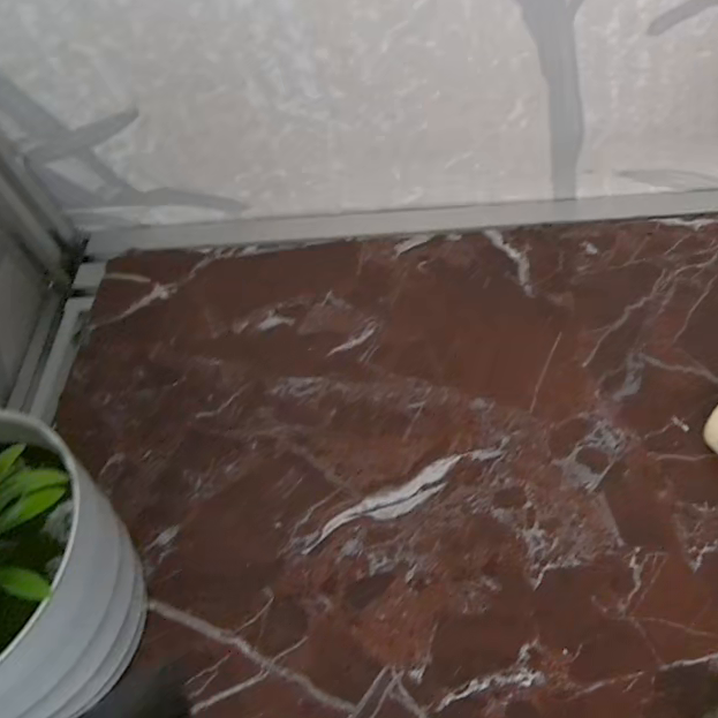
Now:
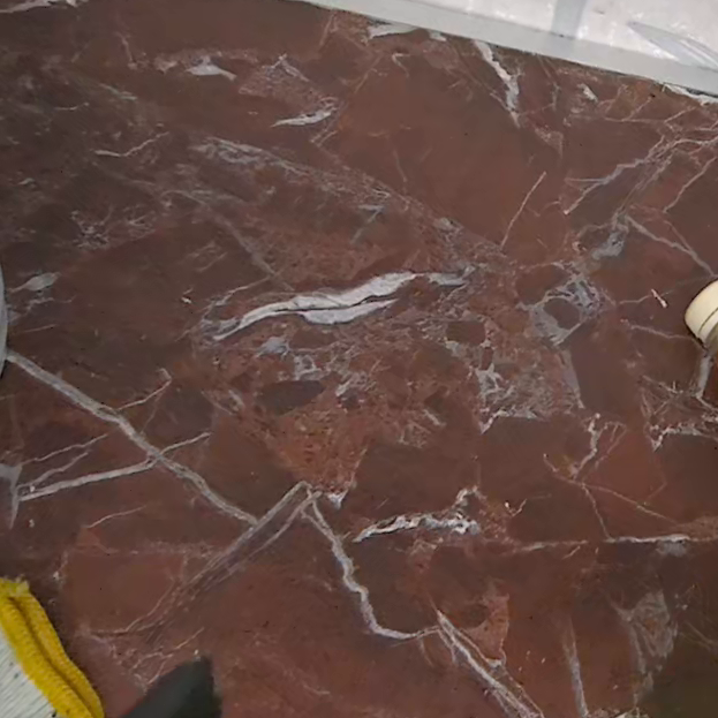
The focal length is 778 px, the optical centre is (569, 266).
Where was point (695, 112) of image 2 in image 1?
[691, 237]
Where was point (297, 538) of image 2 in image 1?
[389, 717]
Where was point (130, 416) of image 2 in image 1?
[245, 635]
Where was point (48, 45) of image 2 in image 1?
[152, 336]
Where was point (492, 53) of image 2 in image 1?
[502, 237]
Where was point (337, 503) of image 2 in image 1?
[418, 678]
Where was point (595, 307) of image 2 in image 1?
[622, 446]
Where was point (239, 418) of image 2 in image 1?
[330, 619]
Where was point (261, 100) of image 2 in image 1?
[316, 336]
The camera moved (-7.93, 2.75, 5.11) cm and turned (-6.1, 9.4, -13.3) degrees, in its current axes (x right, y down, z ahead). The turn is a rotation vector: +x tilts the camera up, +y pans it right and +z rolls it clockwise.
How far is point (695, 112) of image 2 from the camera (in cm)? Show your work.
Match in image 1: (691, 237)
Lens distortion: small, but non-square pixels can throw off triangulation
Depth by eye ≈ 52.2 cm
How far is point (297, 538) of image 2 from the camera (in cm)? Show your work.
Match in image 1: (389, 717)
Lens distortion: small, but non-square pixels can throw off triangulation
Depth by eye ≈ 33.7 cm
